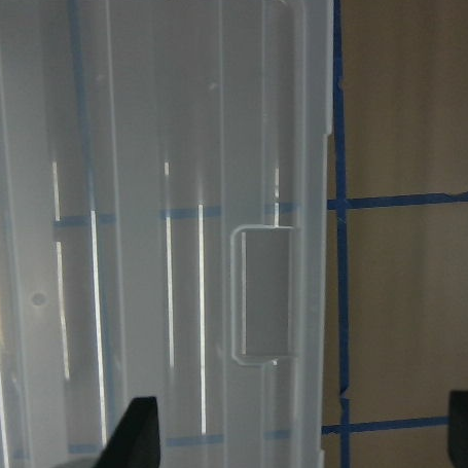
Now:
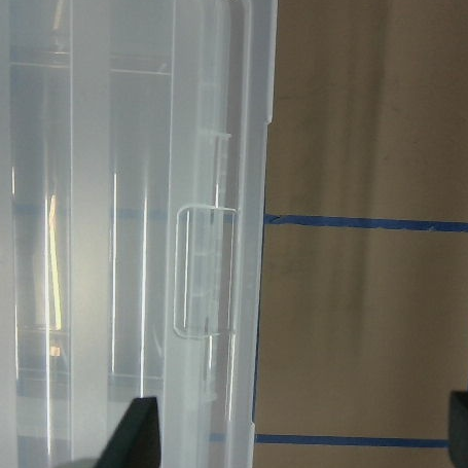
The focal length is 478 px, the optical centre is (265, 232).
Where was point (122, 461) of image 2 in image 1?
on the gripper
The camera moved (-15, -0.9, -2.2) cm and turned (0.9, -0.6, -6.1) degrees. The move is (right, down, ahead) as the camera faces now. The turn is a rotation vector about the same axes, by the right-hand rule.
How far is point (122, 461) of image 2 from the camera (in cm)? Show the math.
In image 1: it moves with the camera, so can't triangulate
Depth by eye ≈ 11.1 cm
